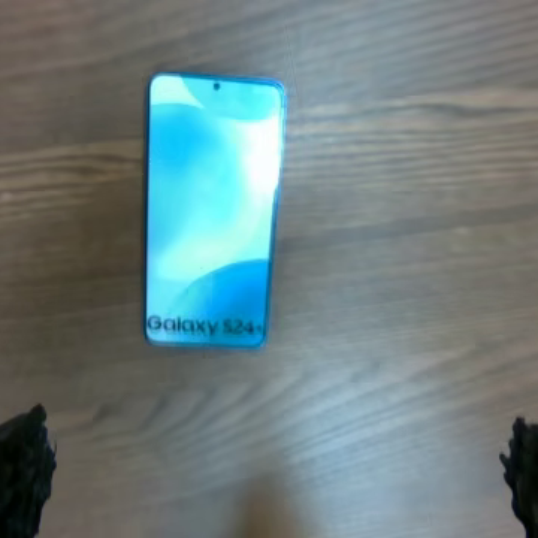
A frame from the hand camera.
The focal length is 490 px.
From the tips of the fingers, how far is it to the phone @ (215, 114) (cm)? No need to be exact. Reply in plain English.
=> 21 cm in a straight line.
